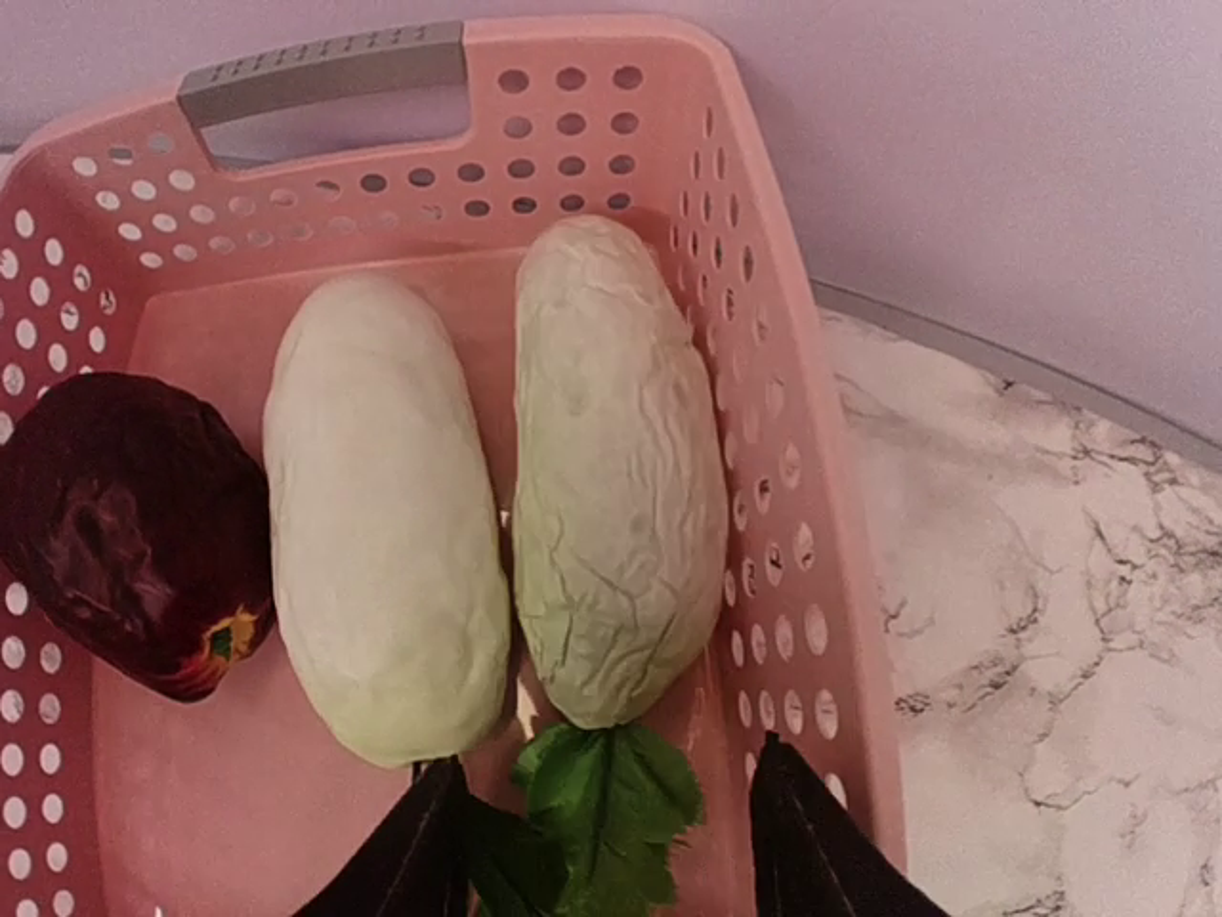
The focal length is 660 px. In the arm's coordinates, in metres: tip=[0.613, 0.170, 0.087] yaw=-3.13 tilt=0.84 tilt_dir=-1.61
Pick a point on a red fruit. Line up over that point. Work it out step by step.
Red fruit: pixel (134, 497)
Going straight down, the gripper lands at: (592, 766)
Offset right in the picture ≈ -0.098 m
Offset up in the picture ≈ 0.049 m
Picture right, in the arm's axes = (cos(yaw), sin(yaw)) = (cos(-3.13), sin(-3.13)) = (-1.000, -0.012)
Picture up, in the arm's axes = (-sin(yaw), cos(yaw)) = (0.012, -1.000)
Move = offset right × picture right + offset up × picture up = -0.098 × (-1.000, -0.012) + 0.049 × (0.012, -1.000) = (0.099, -0.048) m
Goal = tip + move = (0.613, 0.170) + (0.099, -0.048) = (0.712, 0.122) m
Length of the move = √(0.099² + (-0.048)²) = 0.110 m
Already lined up (within 0.02 m)? 0.110 ≥ 0.02, so no
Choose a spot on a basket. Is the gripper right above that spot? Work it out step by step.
Basket: pixel (159, 262)
Going straight down, the gripper lands at: (592, 766)
Offset right in the picture ≈ -0.147 m
Offset up in the picture ≈ 0.147 m
Picture right, in the arm's axes = (cos(yaw), sin(yaw)) = (cos(-3.13), sin(-3.13)) = (-1.000, -0.012)
Picture up, in the arm's axes = (-sin(yaw), cos(yaw)) = (0.012, -1.000)
Move = offset right × picture right + offset up × picture up = -0.147 × (-1.000, -0.012) + 0.147 × (0.012, -1.000) = (0.149, -0.145) m
Goal = tip + move = (0.613, 0.170) + (0.149, -0.145) = (0.762, 0.025) m
Length of the move = √(0.149² + (-0.145)²) = 0.208 m
Lined up (within 0.02 m)? 0.208 ≥ 0.02, so no
